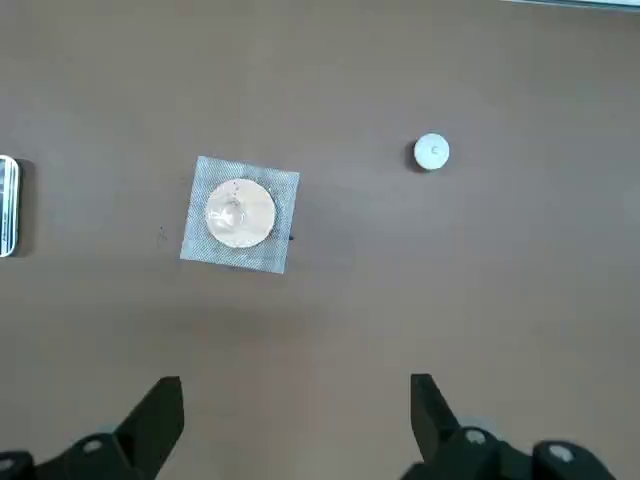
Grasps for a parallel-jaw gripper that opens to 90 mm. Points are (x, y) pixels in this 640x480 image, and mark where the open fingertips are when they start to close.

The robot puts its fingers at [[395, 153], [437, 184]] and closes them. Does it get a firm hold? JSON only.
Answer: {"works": false, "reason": "slips"}

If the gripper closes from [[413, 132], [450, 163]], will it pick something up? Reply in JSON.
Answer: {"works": true}

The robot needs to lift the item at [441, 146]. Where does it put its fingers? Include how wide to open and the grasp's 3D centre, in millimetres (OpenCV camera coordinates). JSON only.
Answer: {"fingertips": [[415, 133], [438, 175]], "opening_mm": 73, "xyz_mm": [162, -134, 591]}

